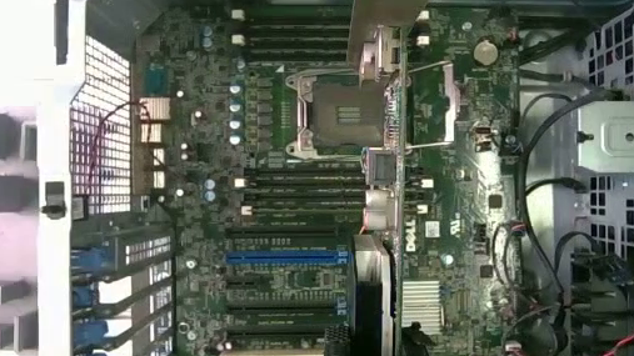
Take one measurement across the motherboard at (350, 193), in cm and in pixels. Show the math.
True span ≈ 28.6 cm
Endpoints: (167, 201), (515, 186)
Apparent span = sqrt((515 - 167)^2 + (201 - 186)^2) = 348 px
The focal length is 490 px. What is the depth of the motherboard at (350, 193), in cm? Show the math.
Distance = focal length * true span / apparent span = 490 * 28.6 / 348 = 40.3 cm
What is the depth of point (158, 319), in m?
0.365
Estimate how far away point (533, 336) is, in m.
0.405
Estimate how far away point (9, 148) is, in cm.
41.3
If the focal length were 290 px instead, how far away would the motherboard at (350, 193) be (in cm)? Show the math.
Distance = focal length * true span / apparent span = 290 * 28.6 / 348 = 23.8 cm
